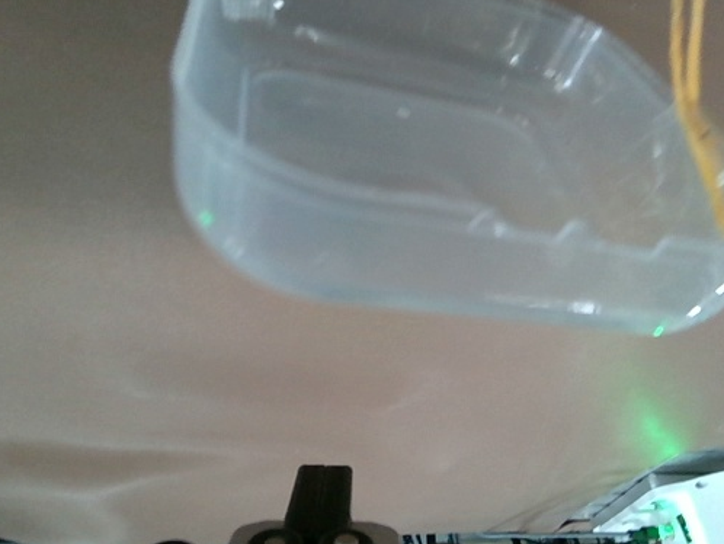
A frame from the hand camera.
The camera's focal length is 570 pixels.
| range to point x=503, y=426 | 442 millimetres |
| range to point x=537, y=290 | 80 millimetres |
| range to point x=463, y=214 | 179 millimetres |
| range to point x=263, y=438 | 413 millimetres |
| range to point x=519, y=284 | 79 millimetres |
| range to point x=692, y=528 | 550 millimetres |
